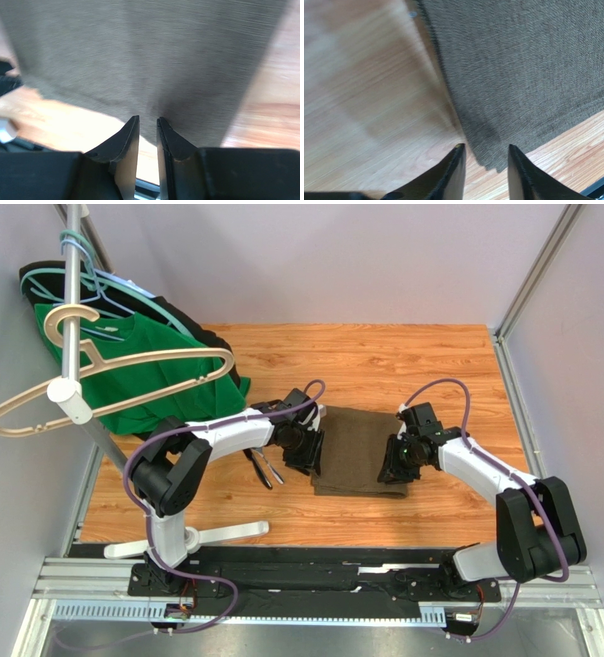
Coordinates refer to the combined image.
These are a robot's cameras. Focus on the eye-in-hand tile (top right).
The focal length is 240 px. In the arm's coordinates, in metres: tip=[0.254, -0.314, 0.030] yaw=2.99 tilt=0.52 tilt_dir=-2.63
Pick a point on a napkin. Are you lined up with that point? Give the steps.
Napkin: at (560, 44)
Going straight down, the gripper lands at: (478, 138)
Gap right in the image ≈ 0.055 m
Gap up in the image ≈ 0.055 m
Image right, in the arm's axes = (cos(yaw), sin(yaw)) = (cos(2.99), sin(2.99)) = (-0.989, 0.151)
Image up, in the arm's axes = (-sin(yaw), cos(yaw)) = (-0.151, -0.989)
Move = gap right × image right + gap up × image up = 0.055 × (-0.989, 0.151) + 0.055 × (-0.151, -0.989) = (-0.063, -0.046) m
Goal = tip + move = (0.254, -0.314) + (-0.063, -0.046) = (0.191, -0.360) m
Length of the move = √((-0.063)² + (-0.046)²) = 0.078 m
Lined up (within 0.02 m)? 0.078 ≥ 0.02, so no
